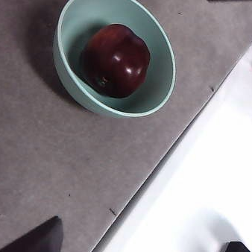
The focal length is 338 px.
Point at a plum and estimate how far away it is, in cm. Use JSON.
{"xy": [116, 61], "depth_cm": 30.7}
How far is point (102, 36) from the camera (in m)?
0.307
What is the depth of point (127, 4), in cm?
32.9
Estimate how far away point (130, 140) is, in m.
0.357
